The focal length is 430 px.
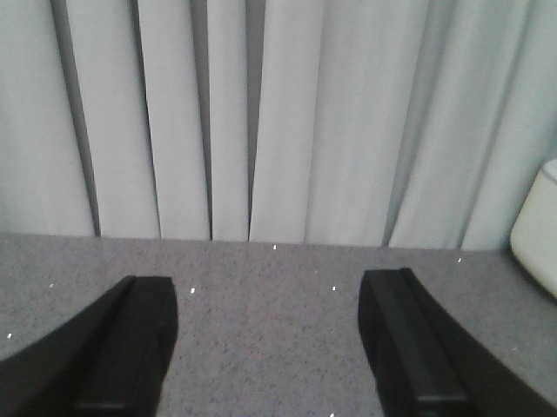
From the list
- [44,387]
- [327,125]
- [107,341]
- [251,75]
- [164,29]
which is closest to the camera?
[44,387]

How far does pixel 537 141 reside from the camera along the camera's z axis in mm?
636

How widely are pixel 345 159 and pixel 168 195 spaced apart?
27.9 cm

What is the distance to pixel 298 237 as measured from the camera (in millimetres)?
720

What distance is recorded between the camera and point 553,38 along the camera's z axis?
57.9 cm

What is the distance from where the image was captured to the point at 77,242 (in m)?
0.683

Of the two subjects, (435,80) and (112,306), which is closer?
(112,306)

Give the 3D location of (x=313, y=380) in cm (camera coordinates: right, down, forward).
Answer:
(5.0, 21.3, 48.7)

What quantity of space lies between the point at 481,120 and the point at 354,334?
37.6 centimetres

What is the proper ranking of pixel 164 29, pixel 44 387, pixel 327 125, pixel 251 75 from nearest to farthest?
pixel 44 387 < pixel 164 29 < pixel 251 75 < pixel 327 125

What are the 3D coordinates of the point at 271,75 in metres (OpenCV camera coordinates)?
(0.003, -0.157, 0.578)

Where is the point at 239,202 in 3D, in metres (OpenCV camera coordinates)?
(-0.046, 0.019, 0.679)

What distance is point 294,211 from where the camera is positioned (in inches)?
27.32

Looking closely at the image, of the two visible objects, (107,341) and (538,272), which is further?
(538,272)

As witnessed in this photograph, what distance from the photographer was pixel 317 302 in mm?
597

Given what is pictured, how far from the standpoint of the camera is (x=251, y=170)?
65.8cm

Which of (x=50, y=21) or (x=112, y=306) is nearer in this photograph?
(x=112, y=306)

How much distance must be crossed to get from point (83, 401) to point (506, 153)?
707 millimetres

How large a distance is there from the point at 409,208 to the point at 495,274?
0.165 metres

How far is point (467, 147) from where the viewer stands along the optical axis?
0.663 metres

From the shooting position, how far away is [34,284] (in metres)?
0.595

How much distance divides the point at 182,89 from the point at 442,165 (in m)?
0.402

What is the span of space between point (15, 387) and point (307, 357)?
486mm
